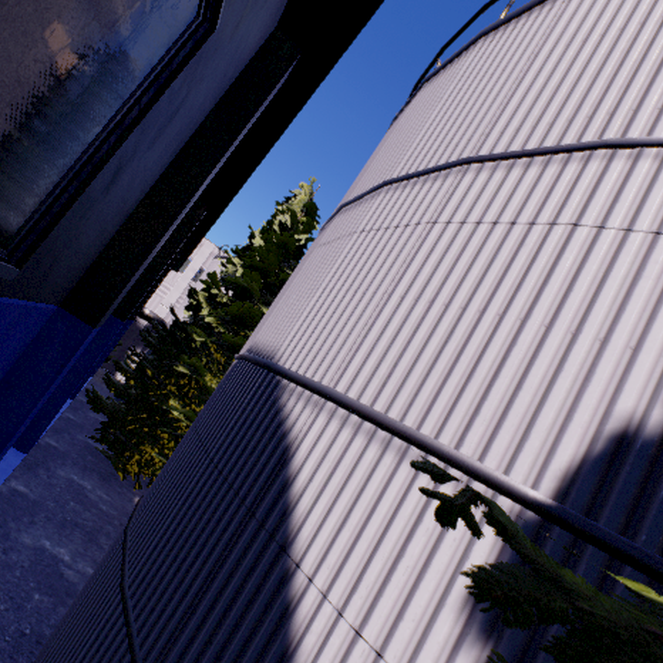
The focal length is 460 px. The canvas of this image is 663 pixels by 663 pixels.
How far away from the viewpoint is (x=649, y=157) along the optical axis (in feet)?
12.9

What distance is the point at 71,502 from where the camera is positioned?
1292cm

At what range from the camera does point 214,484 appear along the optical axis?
5198 millimetres

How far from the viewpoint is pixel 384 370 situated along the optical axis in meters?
4.35

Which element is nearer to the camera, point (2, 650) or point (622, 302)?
point (622, 302)

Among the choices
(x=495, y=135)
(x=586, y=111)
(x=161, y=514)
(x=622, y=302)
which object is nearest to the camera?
(x=622, y=302)

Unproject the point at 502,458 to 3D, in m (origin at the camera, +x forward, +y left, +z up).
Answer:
(3.34, -1.18, -0.88)

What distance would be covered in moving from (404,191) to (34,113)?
4.61m

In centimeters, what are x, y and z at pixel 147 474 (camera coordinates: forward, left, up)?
(1779, 737, -565)

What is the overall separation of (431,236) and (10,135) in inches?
154

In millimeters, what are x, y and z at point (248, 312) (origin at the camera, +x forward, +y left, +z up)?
(18179, 3429, 804)

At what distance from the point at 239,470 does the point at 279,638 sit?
176 centimetres

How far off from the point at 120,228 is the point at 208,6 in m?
3.18

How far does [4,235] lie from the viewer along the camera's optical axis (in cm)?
283

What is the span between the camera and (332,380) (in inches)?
185

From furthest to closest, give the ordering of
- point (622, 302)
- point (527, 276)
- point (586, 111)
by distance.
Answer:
1. point (586, 111)
2. point (527, 276)
3. point (622, 302)

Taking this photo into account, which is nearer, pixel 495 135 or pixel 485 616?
pixel 485 616

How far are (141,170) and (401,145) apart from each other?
4.18 m

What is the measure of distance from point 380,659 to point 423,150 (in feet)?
18.8

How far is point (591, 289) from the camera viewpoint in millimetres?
3623

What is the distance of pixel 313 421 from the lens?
4.56 m

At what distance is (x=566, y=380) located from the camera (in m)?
3.39

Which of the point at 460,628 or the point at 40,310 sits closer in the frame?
the point at 460,628
